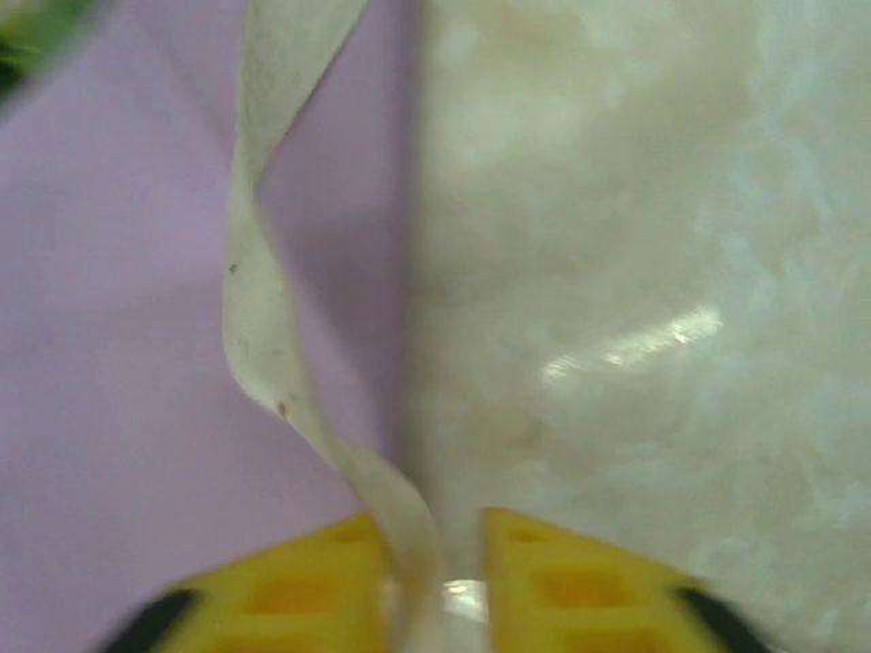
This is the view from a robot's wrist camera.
In a list sorted by decreasing x-coordinate, would an object exactly at the image centre come before or after the lilac paper at pixel (143,475)?
Answer: before
In a 1x2 grid whose cells are indexed by increasing x, which cell contains the cream ribbon at pixel (294,37), column 0 or column 1?
Answer: column 0
If the wrist camera were remounted upside down, on which side of the cream ribbon at pixel (294,37) would the gripper show up in its photos, right or left?
Answer: left
